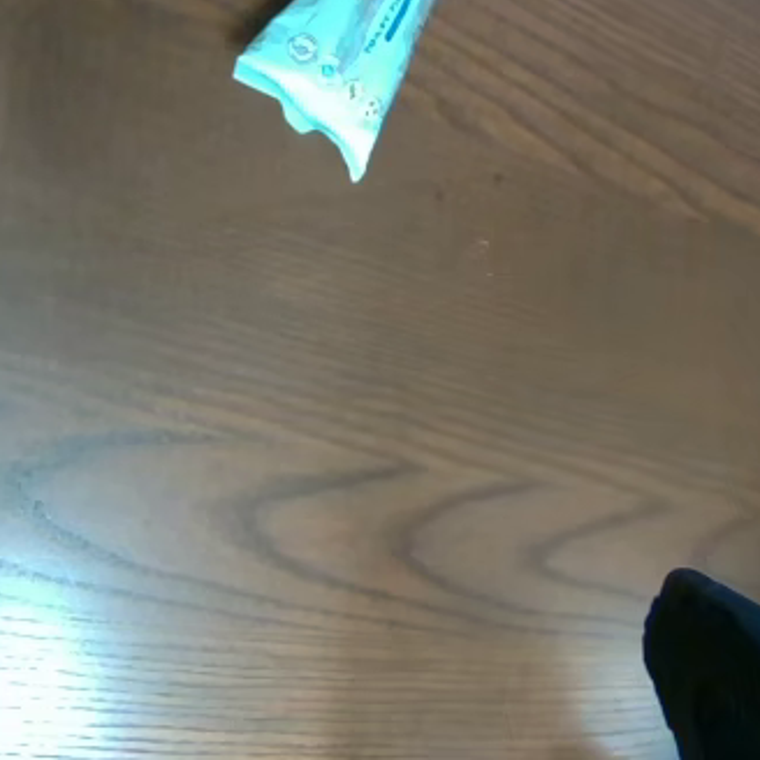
What is the projected distance from the fingertips to the teal packet along the approach direction in centimeters? No need to be exact. Write numbers in words. twenty-eight centimetres
What two moves in the plane normal to the approach direction would put the TCP in line with the teal packet in centimeters? No need to be exact. Write numbers in words. right by two centimetres, up by four centimetres
